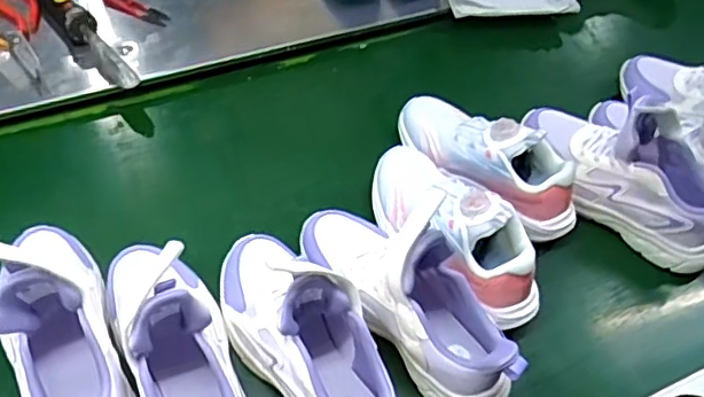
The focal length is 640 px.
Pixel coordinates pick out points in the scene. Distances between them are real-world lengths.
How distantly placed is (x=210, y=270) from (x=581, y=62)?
578 mm

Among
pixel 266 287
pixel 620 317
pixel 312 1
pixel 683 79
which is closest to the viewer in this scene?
pixel 266 287

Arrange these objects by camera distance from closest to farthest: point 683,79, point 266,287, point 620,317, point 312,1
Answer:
point 266,287 → point 620,317 → point 683,79 → point 312,1

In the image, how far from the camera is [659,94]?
80.9cm

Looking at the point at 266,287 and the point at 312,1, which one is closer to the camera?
the point at 266,287

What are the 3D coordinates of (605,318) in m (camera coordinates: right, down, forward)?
(0.273, 0.129, 0.689)

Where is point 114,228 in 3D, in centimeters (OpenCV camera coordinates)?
(-25.4, 3.2, 68.4)

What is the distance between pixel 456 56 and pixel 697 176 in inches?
13.52

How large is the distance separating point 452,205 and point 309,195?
178 millimetres

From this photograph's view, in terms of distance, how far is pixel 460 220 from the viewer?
2.055ft

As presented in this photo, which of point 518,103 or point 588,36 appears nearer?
point 518,103

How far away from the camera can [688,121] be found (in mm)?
745

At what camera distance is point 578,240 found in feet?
2.384

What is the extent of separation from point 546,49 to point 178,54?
0.512m

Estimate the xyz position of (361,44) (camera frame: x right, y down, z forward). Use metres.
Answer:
(0.014, -0.214, 0.892)

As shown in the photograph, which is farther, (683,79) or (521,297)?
(683,79)

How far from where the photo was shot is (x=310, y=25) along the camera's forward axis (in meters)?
0.879

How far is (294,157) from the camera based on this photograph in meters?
0.768

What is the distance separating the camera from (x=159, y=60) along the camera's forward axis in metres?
0.815

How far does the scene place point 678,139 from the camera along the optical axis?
70.5cm

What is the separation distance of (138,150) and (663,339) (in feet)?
1.966

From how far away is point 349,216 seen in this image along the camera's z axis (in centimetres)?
66.8

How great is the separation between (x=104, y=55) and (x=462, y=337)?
0.523 meters
